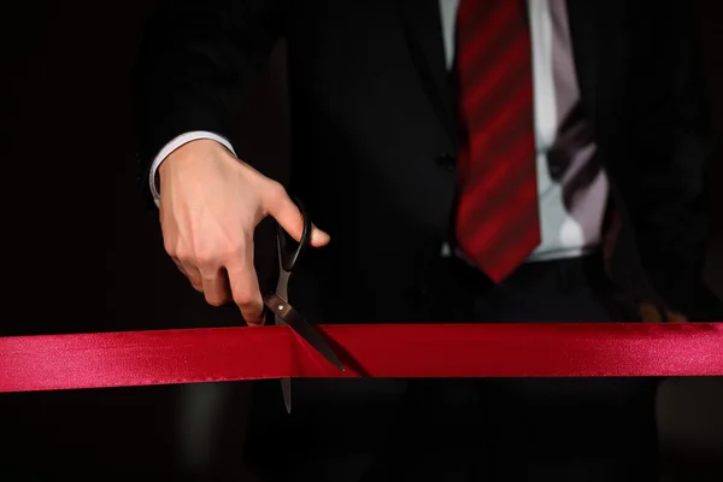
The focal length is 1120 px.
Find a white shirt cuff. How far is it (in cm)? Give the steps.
Position in the image: (175, 147)
Edge pixels: (148, 177), (212, 133)
Span in the image = √((212 - 148)² + (177 - 133)²) = 78 px
Actual span ≈ 6.6 cm
Depth = focal length · actual span / span in the image = 1120 · 6.6 / 78 = 94.8 cm
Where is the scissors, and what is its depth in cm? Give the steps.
Position in the image: (283, 303)
Edge pixels: (291, 411), (295, 199)
Span in the image = √((295 - 291)² + (411 - 199)²) = 212 px
Actual span ≈ 17.3 cm
Depth = focal length · actual span / span in the image = 1120 · 17.3 / 212 = 91.4 cm
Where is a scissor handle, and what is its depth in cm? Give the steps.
Position in the image: (288, 240)
Edge pixels: (284, 270), (303, 205)
Span in the image = √((303 - 284)² + (270 - 205)²) = 68 px
Actual span ≈ 5.6 cm
Depth = focal length · actual span / span in the image = 1120 · 5.6 / 68 = 92.2 cm
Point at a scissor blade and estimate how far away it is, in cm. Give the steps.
Position in the image: (301, 327)
Edge pixels: (266, 295), (344, 368)
Span in the image = √((344 - 266)² + (368 - 295)²) = 107 px
Actual span ≈ 8.4 cm
Depth = focal length · actual span / span in the image = 1120 · 8.4 / 107 = 87.9 cm
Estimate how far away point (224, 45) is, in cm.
108.1
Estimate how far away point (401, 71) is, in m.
1.158
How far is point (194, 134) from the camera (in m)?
0.954
